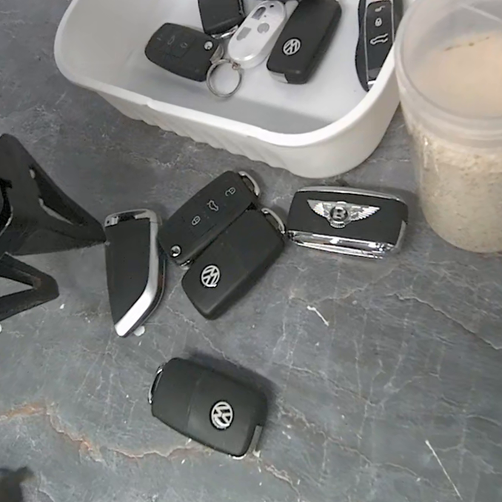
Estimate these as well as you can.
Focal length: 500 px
How far does the translucent cup at (500, 32) sit from the black car key at (203, 403)? Report lengths in inches. Return JSON.
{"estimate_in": 8.3}

Say the depth of the translucent cup at (500, 32). Report lengths in inches. Return JSON.
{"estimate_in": 6.7}

From this vantage point, how far off is the black VW key at (223, 199)? Report lengths in inches. Return JSON.
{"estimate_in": 12.2}

Roughly how long would you say the black car key at (203, 403) is? Report lengths in inches. Return JSON.
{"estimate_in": 2.6}

